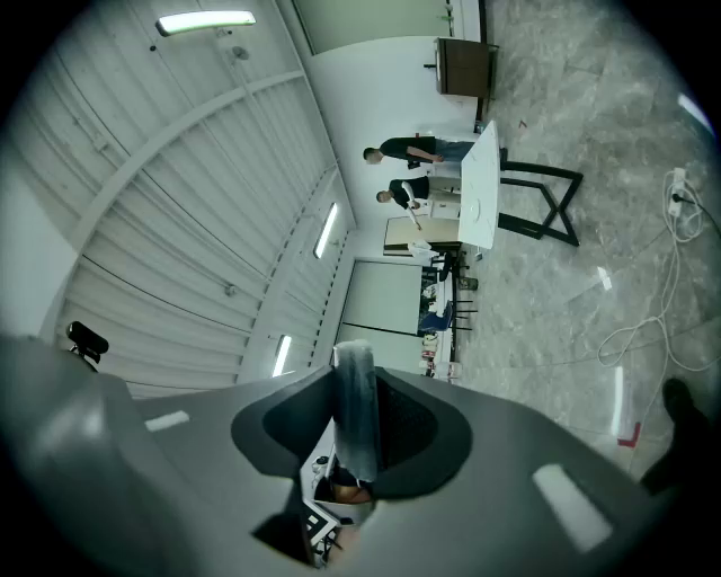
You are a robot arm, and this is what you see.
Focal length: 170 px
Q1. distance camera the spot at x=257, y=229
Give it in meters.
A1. 1.89 metres

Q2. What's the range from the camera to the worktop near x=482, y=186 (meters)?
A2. 0.84 metres

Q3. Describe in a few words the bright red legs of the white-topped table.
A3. Its legs are black, not red.

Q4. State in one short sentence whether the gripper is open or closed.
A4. I can't tell for sure whether the gripper is open or closed.

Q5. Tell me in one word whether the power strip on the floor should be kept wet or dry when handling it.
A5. Dry

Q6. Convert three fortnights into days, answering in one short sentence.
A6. Three fortnights are 42 days.

